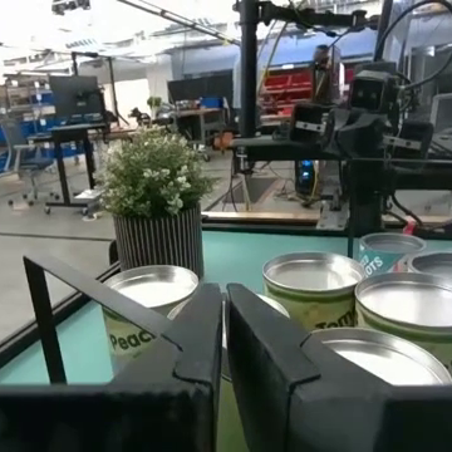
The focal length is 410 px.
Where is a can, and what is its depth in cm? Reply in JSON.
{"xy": [421, 306], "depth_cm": 22.7}
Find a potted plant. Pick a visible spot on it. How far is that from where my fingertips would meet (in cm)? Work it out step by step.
Where the fingertips would meet: at (223, 301), depth ≈ 11.0 cm
Potted plant: at (155, 183), depth ≈ 53.6 cm
Forward = object depth − fingertip depth = 53.6 − 11.0 = 42.6 cm
Right of the fingertips ≈ -5.1 cm
Down from the fingertips ≈ -8.0 cm
Distance = √(forward² + right² + down²) = √(42.6² + (-5.1)² + (-8.0)²) = 43.6 cm
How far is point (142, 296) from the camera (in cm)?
27.3
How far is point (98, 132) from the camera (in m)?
4.56
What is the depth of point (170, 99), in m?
5.23
